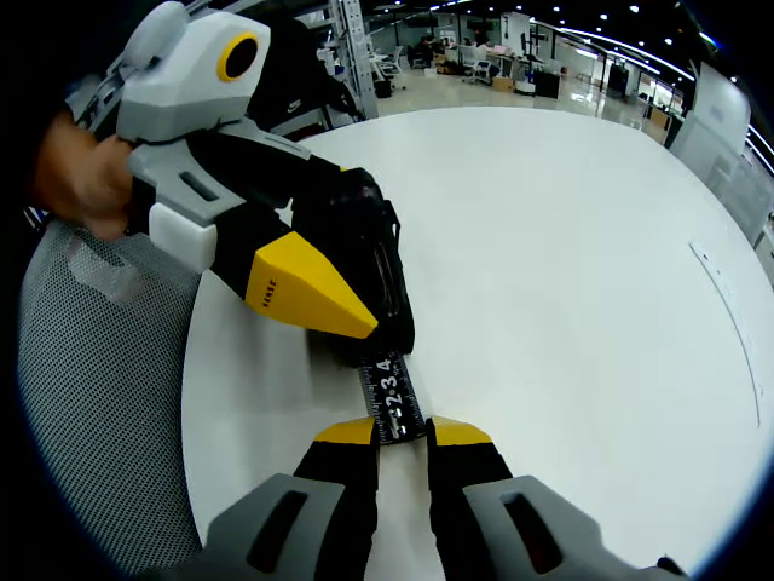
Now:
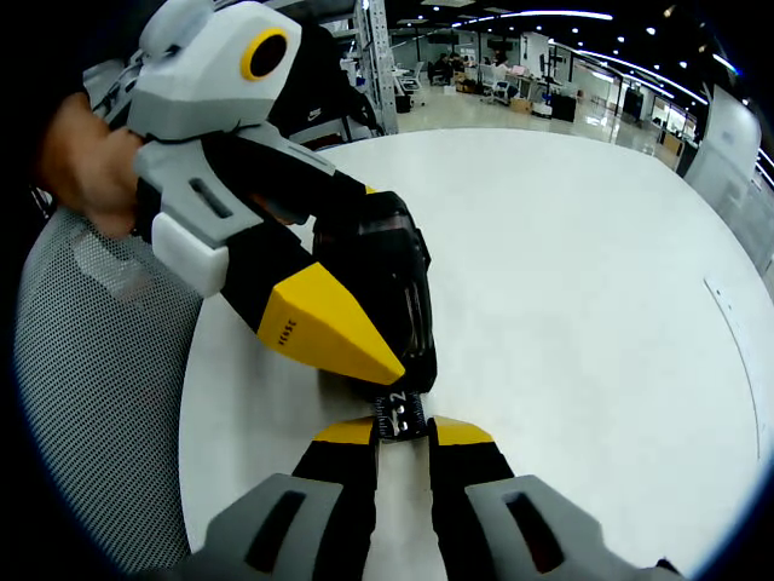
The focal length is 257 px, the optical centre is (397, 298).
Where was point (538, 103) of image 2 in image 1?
[521, 81]
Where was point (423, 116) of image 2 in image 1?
[405, 100]
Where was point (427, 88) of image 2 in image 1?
[407, 72]
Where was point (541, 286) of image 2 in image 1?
[524, 258]
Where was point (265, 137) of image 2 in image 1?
[244, 131]
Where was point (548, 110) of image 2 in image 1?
[531, 88]
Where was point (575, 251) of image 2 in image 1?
[558, 223]
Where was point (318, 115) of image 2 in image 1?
[298, 106]
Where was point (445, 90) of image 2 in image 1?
[426, 72]
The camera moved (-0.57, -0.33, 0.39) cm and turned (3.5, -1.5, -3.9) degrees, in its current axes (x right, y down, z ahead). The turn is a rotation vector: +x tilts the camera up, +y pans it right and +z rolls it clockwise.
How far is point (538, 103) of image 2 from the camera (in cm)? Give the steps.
Same point in image 1: (521, 81)
Lens distortion: too large to triangulate
Depth ≈ 264.0 cm
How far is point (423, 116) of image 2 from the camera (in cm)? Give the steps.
Same point in image 1: (405, 100)
Lens distortion: too large to triangulate
Depth ≈ 273.1 cm
